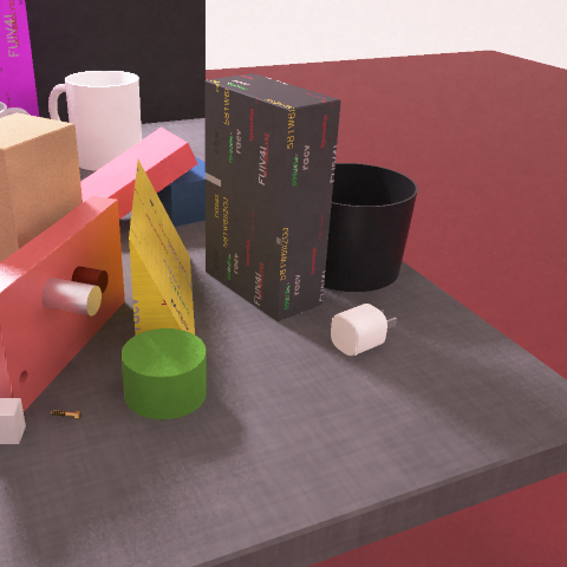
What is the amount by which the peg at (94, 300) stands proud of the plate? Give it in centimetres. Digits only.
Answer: 3.0
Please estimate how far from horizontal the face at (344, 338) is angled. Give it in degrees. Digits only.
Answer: 90
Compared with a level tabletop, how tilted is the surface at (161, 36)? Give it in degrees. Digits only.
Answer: 90
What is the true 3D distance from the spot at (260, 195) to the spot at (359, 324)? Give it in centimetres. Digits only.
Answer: 11.4
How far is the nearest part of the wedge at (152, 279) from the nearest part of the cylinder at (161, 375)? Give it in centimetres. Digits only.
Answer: 1.4
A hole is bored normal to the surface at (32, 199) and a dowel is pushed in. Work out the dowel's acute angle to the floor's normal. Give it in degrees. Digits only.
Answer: 90
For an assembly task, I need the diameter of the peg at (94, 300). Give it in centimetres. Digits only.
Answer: 1.9
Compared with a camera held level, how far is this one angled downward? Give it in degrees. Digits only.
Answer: 29
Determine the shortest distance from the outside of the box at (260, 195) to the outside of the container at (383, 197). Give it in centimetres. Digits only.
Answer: 1.2
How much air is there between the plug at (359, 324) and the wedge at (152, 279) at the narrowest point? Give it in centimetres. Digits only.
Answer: 9.6
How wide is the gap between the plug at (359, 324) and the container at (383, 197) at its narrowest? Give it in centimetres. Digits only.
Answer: 5.5
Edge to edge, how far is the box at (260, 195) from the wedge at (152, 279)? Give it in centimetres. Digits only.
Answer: 1.2
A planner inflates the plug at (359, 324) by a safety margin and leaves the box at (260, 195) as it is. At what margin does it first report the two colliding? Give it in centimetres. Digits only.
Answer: 4.2
